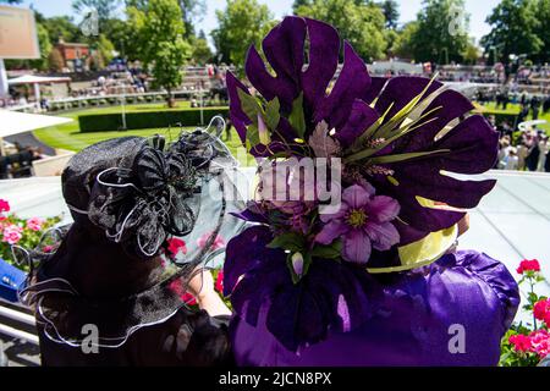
Query: How far away from the viewer does the black lace hat at [126, 233] sit? Round it.
Result: 101 centimetres.
Query: What's the length of the vector from the black lace hat at [126, 233] to the purple dress at [408, 321]? Round it.
Result: 47 centimetres.
Query: Give me the range from the camera to the large purple hat at [374, 183]. Round it.
Result: 98 centimetres.
